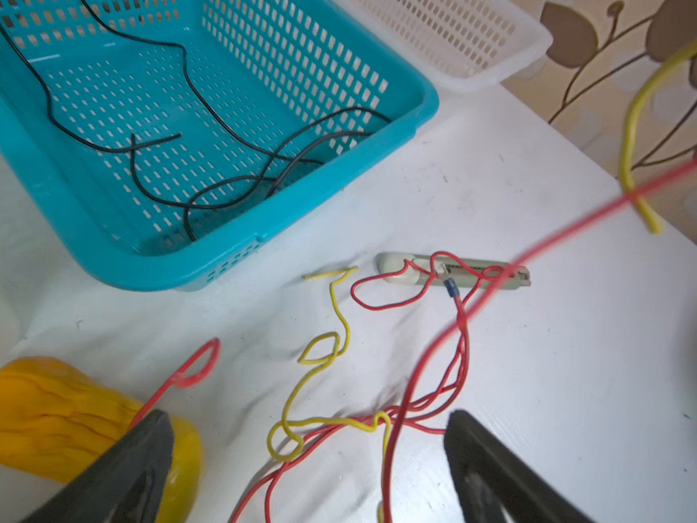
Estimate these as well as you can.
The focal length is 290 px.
Along the tool axis, the blue basket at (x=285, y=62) sits beyond the tool tip by 29.5 cm.
Seen from the wrist camera, the blue basket is offset from the fingertips by 2.1 cm left.
Looking through the wrist camera, the vertical separation between the gripper's forward line and the blue basket is 12.4 cm up.
